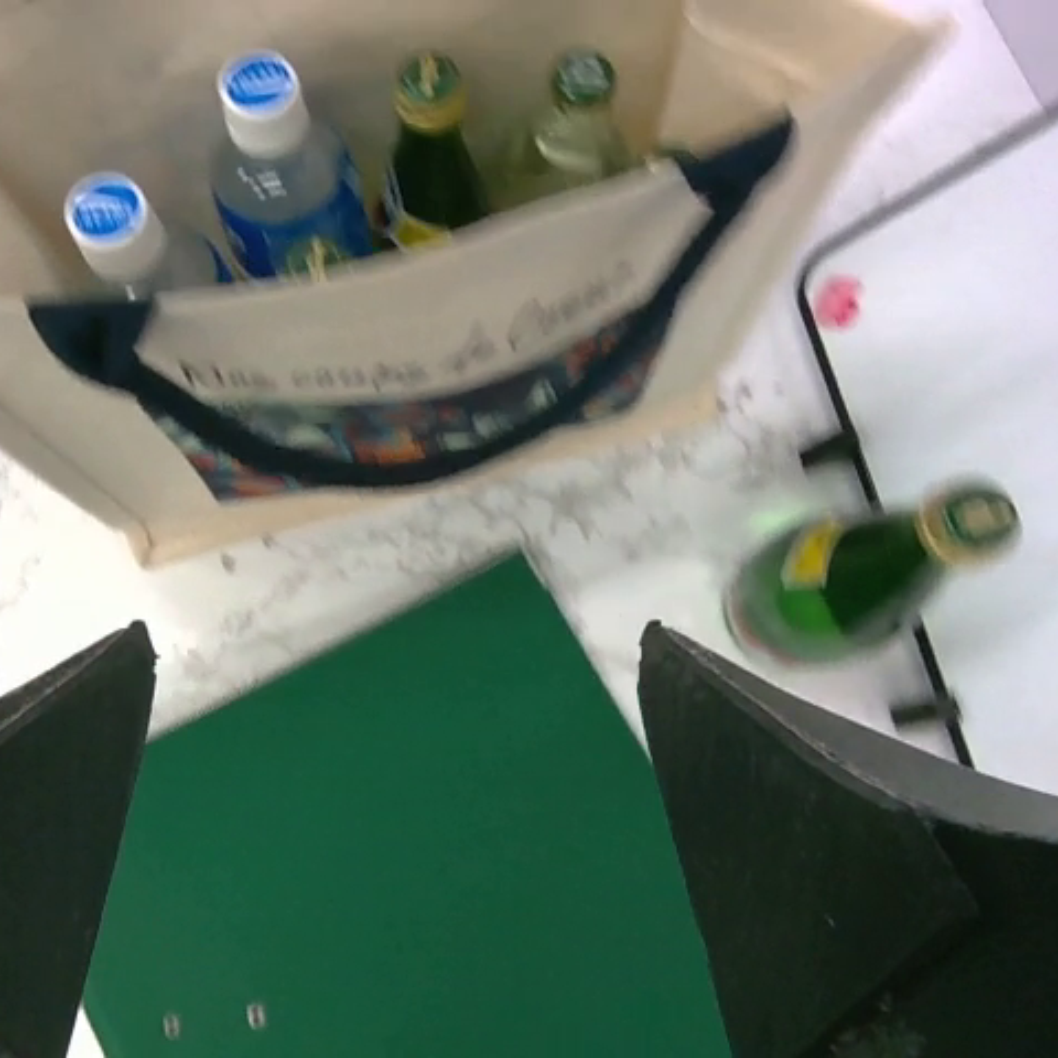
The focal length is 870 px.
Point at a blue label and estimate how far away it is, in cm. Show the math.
Pixel: (258, 82)
Edge pixels: (223, 81), (294, 81)
Size in the image = 294 - 223 = 71 px
Real size ≈ 2.6 cm
Distance from the camera = focal length * real size / size in the image = 870 * 2.6 / 71 = 31.9 cm
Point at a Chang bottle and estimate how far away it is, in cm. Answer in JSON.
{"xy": [435, 192], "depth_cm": 38.6}
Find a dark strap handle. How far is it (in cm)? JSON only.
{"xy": [91, 336], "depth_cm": 24.3}
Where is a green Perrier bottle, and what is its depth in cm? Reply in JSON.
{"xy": [836, 585], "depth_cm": 34.9}
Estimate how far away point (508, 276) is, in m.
0.266
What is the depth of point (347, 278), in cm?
24.2
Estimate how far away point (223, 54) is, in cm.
35.4
